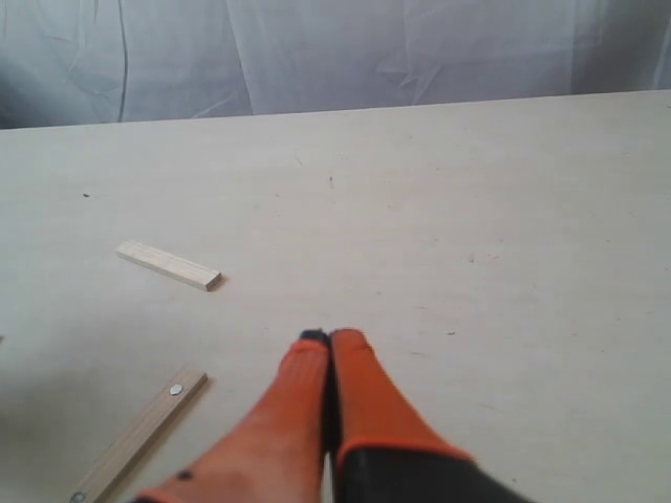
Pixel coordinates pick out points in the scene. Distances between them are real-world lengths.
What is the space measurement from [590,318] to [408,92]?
19.47 inches

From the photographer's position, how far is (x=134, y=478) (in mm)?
288

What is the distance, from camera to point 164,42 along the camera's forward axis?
0.770 metres

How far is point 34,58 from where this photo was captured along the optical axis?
81.1 centimetres

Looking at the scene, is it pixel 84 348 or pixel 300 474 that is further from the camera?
pixel 84 348

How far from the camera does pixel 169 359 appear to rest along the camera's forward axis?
0.355 m

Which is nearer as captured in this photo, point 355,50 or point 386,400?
point 386,400

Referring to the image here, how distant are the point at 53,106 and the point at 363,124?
54.7cm

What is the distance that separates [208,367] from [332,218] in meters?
0.182

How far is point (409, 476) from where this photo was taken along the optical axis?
0.065 metres

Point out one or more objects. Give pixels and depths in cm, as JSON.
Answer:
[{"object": "holed stick", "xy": [137, 434], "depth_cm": 31.0}, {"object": "plain stick", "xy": [169, 265], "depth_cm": 42.8}]

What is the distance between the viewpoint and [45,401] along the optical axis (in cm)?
33.7

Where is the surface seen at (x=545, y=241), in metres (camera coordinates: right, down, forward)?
(0.168, 0.010, 0.414)

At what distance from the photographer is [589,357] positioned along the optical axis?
320 millimetres

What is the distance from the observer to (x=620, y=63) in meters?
0.713

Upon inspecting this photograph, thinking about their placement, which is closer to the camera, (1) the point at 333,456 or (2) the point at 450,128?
(1) the point at 333,456

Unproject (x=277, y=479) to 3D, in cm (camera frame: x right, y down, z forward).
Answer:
(-0.7, 3.0, 6.3)

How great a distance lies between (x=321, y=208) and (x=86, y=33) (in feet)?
1.756
